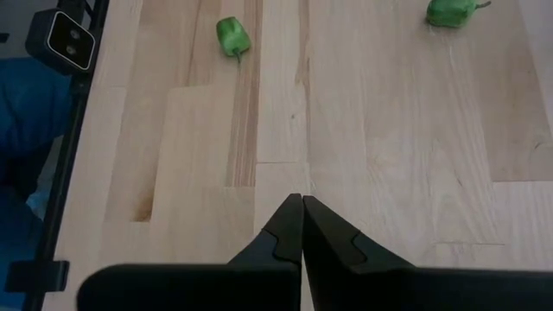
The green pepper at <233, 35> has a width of 1 inch.
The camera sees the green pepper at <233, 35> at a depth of 10 inches.
